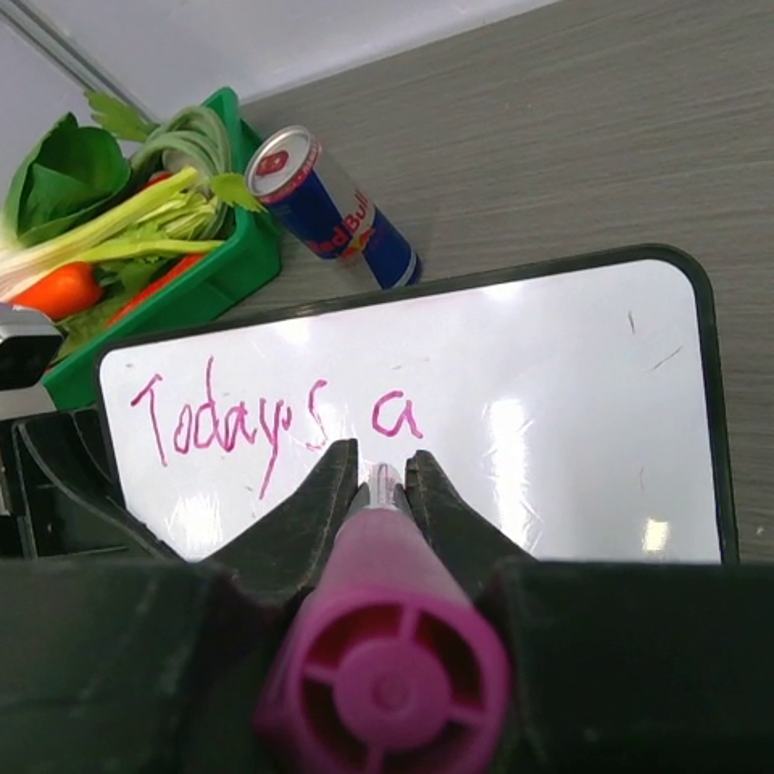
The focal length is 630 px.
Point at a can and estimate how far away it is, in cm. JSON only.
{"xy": [295, 178], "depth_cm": 36.2}
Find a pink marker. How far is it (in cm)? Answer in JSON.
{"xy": [387, 678], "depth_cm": 4.4}
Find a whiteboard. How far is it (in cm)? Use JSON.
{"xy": [553, 391], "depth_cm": 23.8}
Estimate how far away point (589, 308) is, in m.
0.229
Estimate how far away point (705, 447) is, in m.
0.219
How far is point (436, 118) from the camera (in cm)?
52.5
